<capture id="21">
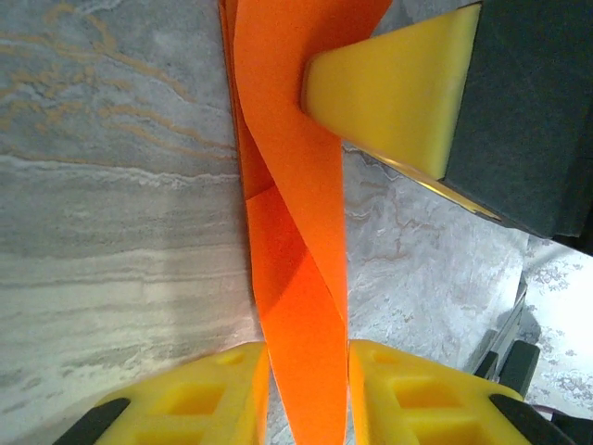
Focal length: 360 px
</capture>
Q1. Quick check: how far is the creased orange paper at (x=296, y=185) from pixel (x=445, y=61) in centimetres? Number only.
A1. 4.5

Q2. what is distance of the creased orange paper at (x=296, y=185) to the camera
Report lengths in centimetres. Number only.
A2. 9.6

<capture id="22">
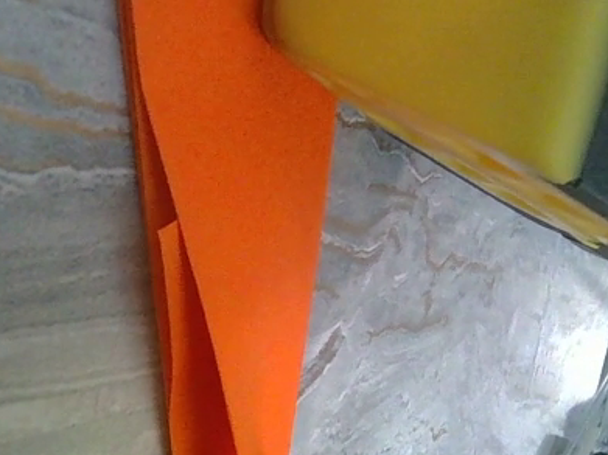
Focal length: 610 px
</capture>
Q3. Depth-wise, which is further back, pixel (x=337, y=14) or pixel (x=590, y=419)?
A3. pixel (x=590, y=419)

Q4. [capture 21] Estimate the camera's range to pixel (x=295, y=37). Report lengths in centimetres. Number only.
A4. 9.0

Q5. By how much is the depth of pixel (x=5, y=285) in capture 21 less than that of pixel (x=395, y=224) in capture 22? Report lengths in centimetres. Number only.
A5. 7.1

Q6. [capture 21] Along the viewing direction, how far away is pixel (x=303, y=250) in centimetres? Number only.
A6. 10.0

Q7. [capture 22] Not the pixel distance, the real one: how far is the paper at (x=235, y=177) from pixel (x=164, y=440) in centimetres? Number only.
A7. 3.7

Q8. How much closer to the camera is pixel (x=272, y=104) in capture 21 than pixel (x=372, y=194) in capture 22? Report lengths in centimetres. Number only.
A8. 2.8

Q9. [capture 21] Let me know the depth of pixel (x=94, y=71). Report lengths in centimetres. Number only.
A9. 6.0

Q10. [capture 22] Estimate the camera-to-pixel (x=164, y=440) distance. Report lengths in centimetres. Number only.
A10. 8.0

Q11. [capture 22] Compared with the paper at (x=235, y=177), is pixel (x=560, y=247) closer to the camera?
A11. No.

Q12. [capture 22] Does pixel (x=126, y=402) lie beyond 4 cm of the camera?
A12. Yes.

